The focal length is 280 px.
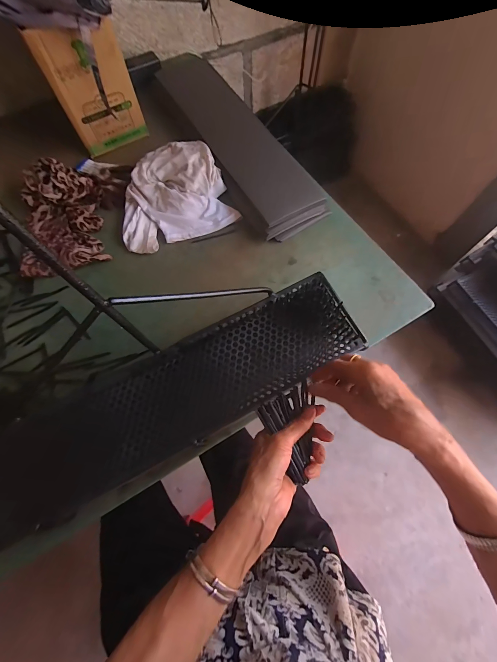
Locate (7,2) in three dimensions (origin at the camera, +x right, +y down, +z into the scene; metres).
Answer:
(-0.405, -0.553, 0.473)

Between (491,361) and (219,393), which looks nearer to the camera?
(219,393)

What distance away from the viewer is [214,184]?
0.628 m

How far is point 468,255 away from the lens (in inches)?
47.67

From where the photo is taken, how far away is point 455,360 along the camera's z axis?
1.148m

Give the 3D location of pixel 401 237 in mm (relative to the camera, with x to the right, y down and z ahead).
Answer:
(750, -462, 1385)

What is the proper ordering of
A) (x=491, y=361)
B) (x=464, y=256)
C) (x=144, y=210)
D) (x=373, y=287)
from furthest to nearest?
(x=464, y=256), (x=491, y=361), (x=144, y=210), (x=373, y=287)

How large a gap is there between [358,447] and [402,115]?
4.452ft

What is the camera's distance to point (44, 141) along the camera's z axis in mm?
770

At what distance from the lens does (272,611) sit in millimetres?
336

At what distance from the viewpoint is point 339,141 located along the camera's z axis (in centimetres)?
114.4

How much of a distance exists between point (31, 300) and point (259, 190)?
53.8 centimetres

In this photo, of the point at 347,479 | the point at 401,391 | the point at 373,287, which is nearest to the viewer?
the point at 401,391

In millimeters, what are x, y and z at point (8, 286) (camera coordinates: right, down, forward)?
(-496, -92, 584)

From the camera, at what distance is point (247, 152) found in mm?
668

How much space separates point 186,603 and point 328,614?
0.190 m

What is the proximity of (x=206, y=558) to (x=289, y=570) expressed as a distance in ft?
0.621

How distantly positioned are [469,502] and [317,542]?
0.247 meters

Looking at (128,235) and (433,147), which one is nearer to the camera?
(128,235)

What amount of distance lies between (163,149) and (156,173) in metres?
0.082

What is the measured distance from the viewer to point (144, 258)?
0.602m

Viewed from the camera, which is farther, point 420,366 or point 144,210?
point 420,366

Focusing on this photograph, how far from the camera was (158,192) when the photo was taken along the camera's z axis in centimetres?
62.7
